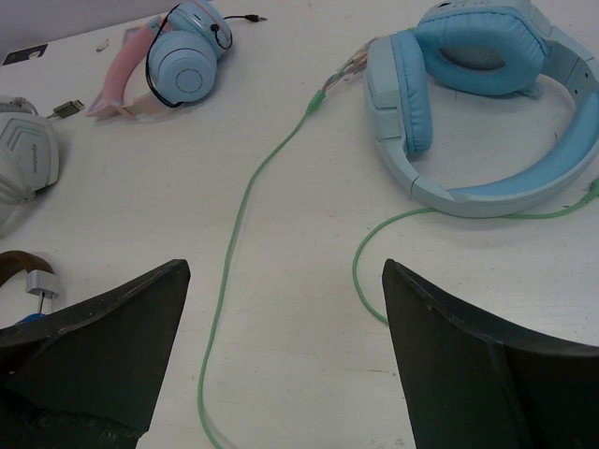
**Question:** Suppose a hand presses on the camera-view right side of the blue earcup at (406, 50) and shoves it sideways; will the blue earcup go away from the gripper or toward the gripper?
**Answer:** toward the gripper

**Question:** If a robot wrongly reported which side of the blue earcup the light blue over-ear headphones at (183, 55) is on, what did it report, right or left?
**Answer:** right

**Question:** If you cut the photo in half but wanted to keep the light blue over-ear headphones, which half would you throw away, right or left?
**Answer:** right

